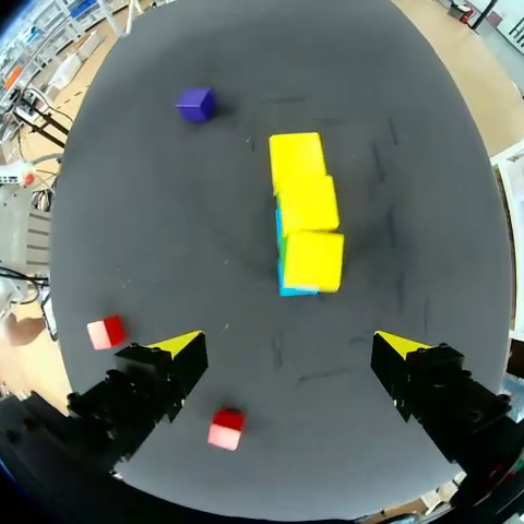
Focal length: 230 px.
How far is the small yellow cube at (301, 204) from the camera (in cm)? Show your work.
Real size ≈ 3.1 cm
Edges: (280, 207), (335, 201)
Size in pixels = sqrt((335 - 280)^2 + (207 - 201)^2) = 55 px
Depth = focal length * real size / size in pixels = 230 * 3.1 / 55 = 13.0 cm
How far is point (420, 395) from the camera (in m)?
0.06
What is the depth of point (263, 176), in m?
0.22
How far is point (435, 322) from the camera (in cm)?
21.8
